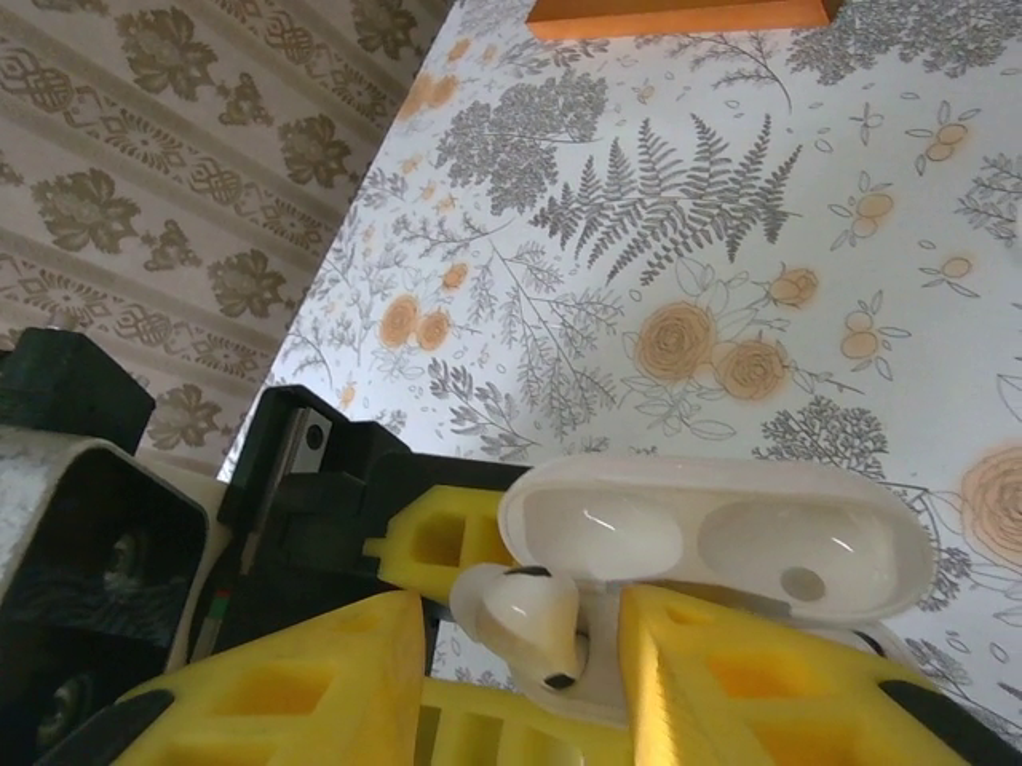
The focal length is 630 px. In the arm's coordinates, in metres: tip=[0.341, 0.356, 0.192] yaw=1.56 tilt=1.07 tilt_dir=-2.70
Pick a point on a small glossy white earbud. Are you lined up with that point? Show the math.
Small glossy white earbud: pixel (519, 619)
Where the gripper would land if it went straight down: (523, 619)
Gap right in the picture ≈ 0.002 m
Gap up in the picture ≈ -0.001 m
Picture right, in the arm's axes = (cos(yaw), sin(yaw)) = (cos(1.56), sin(1.56)) = (0.011, 1.000)
Picture up, in the arm's axes = (-sin(yaw), cos(yaw)) = (-1.000, 0.011)
Move = gap right × picture right + gap up × picture up = 0.002 × (0.011, 1.000) + (-0.001) × (-1.000, 0.011) = (0.001, 0.002) m
Goal = tip + move = (0.341, 0.356) + (0.001, 0.002) = (0.342, 0.358) m
Distance to move = √(0.001² + 0.002²) = 0.002 m
Lined up (within 0.02 m)? 0.002 < 0.02, so yes
